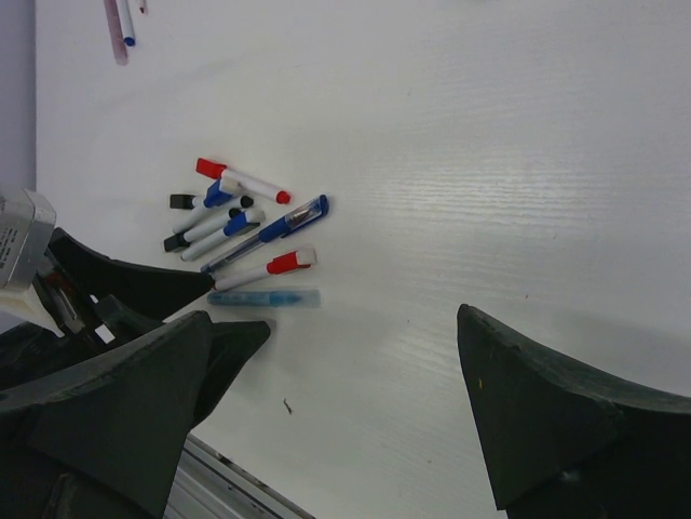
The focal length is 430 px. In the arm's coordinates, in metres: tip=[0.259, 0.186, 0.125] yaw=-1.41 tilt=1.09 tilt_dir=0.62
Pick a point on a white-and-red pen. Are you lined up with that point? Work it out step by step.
White-and-red pen: pixel (300, 258)
Going straight down, the gripper lands at: (459, 304)
Error right in the image ≈ -0.105 m
Error up in the image ≈ 0.028 m
Image right, in the arm's axes = (cos(yaw), sin(yaw)) = (cos(-1.41), sin(-1.41)) = (0.160, -0.987)
Image up, in the arm's axes = (-sin(yaw), cos(yaw)) = (0.987, 0.160)
Move = error right × image right + error up × image up = -0.105 × (0.160, -0.987) + 0.028 × (0.987, 0.160) = (0.011, 0.108) m
Target = tip + move = (0.259, 0.186) + (0.011, 0.108) = (0.270, 0.294) m
Distance to move = √(0.011² + 0.108²) = 0.109 m
Lined up (within 0.02 m)? 0.109 ≥ 0.02, so no
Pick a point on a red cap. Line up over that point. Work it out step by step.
Red cap: pixel (212, 170)
Going straight down, the gripper lands at: (459, 304)
Error right in the image ≈ -0.198 m
Error up in the image ≈ 0.103 m
Image right, in the arm's axes = (cos(yaw), sin(yaw)) = (cos(-1.41), sin(-1.41)) = (0.160, -0.987)
Image up, in the arm's axes = (-sin(yaw), cos(yaw)) = (0.987, 0.160)
Move = error right × image right + error up × image up = -0.198 × (0.160, -0.987) + 0.103 × (0.987, 0.160) = (0.070, 0.212) m
Target = tip + move = (0.259, 0.186) + (0.070, 0.212) = (0.329, 0.398) m
Distance to move = √(0.070² + 0.212²) = 0.223 m
Lined up before moving (within 0.02 m)? 0.223 ≥ 0.02, so no
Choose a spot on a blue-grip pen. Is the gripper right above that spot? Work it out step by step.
Blue-grip pen: pixel (315, 210)
Going straight down, the gripper lands at: (459, 304)
Error right in the image ≈ -0.092 m
Error up in the image ≈ 0.059 m
Image right, in the arm's axes = (cos(yaw), sin(yaw)) = (cos(-1.41), sin(-1.41)) = (0.160, -0.987)
Image up, in the arm's axes = (-sin(yaw), cos(yaw)) = (0.987, 0.160)
Move = error right × image right + error up × image up = -0.092 × (0.160, -0.987) + 0.059 × (0.987, 0.160) = (0.044, 0.100) m
Target = tip + move = (0.259, 0.186) + (0.044, 0.100) = (0.303, 0.286) m
Distance to move = √(0.044² + 0.100²) = 0.109 m
Lined up (within 0.02 m)? 0.109 ≥ 0.02, so no
